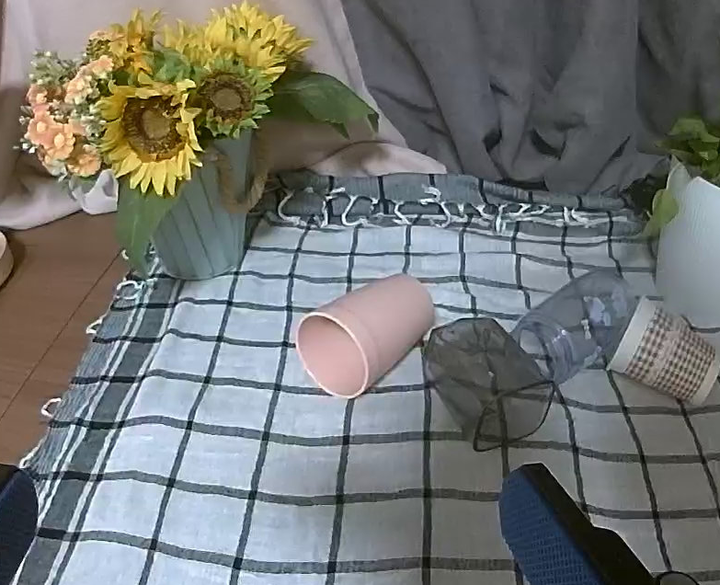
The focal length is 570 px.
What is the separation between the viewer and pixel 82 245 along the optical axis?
25.77 inches

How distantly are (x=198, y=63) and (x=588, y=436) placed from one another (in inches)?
17.00

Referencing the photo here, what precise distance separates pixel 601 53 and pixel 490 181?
0.729 feet

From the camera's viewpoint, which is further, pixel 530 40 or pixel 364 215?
pixel 364 215

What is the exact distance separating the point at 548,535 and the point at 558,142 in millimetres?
613

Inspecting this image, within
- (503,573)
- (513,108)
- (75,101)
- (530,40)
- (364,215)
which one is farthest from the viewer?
(364,215)

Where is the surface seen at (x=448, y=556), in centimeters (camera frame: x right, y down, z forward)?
(6.2, 16.8, 33.4)

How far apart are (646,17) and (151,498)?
27.97 inches

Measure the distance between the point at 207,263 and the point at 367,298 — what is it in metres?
0.21

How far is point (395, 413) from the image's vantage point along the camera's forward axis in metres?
0.43

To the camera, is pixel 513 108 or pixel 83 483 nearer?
pixel 83 483

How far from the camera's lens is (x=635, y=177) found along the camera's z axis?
65.8 centimetres

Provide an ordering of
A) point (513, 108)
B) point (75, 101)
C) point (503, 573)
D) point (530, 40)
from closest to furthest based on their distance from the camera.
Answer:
1. point (503, 573)
2. point (75, 101)
3. point (530, 40)
4. point (513, 108)

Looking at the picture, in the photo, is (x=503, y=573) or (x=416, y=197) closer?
(x=503, y=573)

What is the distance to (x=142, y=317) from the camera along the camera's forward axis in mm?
525

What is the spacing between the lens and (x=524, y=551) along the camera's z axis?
0.323 feet

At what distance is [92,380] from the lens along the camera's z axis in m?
0.45

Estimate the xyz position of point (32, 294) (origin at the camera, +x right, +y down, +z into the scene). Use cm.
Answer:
(-36.9, 0.1, 56.5)

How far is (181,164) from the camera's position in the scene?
41.6 cm

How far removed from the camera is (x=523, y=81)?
1.940 ft

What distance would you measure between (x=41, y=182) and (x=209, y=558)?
63.3 centimetres

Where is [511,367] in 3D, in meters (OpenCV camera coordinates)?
(0.112, 0.053, 0.401)

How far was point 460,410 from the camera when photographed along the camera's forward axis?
438 millimetres
